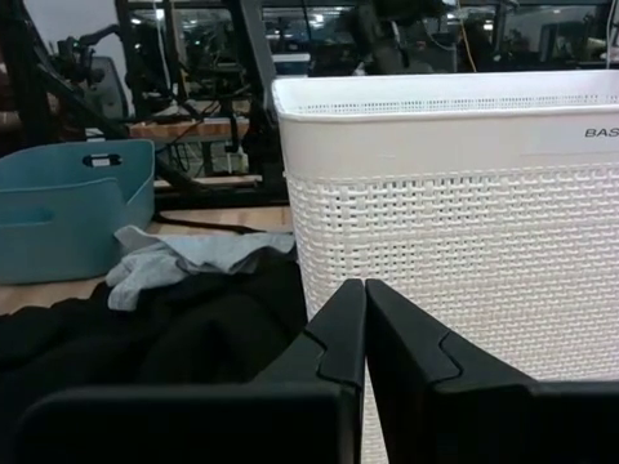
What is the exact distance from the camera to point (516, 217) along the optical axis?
16.8cm

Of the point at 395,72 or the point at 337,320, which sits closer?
the point at 337,320

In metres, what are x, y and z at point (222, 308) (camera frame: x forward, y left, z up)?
(0.311, 0.063, -0.056)

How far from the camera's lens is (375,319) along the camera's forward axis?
0.088 m

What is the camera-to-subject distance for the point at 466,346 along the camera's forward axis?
0.223 feet

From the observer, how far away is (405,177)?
157 mm

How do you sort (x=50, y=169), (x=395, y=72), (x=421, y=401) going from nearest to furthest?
(x=421, y=401)
(x=395, y=72)
(x=50, y=169)

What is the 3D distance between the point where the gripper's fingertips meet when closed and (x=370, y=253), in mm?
66

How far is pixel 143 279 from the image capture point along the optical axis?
402mm

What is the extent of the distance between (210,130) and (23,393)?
1568mm

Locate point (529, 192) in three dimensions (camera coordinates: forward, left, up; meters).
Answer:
(0.163, -0.088, 0.016)

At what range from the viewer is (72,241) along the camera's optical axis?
48.3 centimetres

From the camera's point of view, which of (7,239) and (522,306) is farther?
(7,239)

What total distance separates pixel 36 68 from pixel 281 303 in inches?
23.29

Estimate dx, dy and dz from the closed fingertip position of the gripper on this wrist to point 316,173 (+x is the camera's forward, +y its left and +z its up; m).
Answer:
(0.049, 0.014, 0.040)

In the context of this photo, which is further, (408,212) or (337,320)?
(408,212)

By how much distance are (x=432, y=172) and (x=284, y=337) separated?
0.175 m

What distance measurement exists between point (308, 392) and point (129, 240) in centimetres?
50.3

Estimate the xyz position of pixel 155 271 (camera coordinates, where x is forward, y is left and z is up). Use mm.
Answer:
(412, 148, -38)

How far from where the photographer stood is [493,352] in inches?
7.88

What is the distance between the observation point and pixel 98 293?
0.457m

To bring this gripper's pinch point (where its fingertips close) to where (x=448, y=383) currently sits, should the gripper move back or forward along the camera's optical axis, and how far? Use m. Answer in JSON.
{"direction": "back", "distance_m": 0.051}

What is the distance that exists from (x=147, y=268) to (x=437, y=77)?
34.5 cm

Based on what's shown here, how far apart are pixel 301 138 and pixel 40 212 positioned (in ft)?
1.366

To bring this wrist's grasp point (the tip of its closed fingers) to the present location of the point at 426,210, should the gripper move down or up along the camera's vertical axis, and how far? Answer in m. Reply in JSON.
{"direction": "up", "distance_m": 0.027}

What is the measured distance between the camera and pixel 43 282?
1.666 feet

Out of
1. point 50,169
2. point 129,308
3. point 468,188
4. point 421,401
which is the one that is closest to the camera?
point 421,401
